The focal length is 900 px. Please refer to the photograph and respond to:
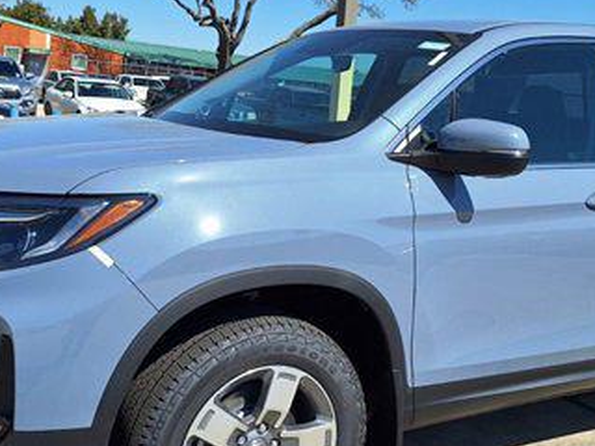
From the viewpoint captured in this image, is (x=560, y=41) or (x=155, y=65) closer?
(x=560, y=41)

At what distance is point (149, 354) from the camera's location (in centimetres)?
266

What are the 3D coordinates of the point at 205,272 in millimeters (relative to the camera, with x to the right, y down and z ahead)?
(-256, 135, 2551)

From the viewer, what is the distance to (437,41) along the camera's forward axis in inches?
132

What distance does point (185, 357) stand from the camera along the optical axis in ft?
8.55

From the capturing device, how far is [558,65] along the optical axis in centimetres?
347

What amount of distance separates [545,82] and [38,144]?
190 centimetres

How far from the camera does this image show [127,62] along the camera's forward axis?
63446 mm

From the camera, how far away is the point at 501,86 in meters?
3.30

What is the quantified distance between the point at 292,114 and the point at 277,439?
1.18 metres

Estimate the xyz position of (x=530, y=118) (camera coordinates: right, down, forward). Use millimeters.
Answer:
(885, -398, 3348)

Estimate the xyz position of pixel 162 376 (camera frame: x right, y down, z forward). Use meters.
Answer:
(-0.38, 0.43, 2.58)

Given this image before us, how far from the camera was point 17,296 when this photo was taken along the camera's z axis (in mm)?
2395

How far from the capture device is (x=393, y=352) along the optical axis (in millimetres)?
2908

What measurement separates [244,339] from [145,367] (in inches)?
11.4

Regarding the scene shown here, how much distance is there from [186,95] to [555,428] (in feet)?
7.59

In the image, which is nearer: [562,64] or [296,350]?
[296,350]

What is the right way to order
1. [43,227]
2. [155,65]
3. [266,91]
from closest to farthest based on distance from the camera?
[43,227]
[266,91]
[155,65]

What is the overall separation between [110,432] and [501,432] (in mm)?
2210

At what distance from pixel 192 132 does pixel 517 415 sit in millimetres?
2263

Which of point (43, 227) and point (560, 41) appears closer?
point (43, 227)

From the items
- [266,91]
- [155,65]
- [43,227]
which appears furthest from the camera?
[155,65]

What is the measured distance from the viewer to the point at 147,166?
2.56m
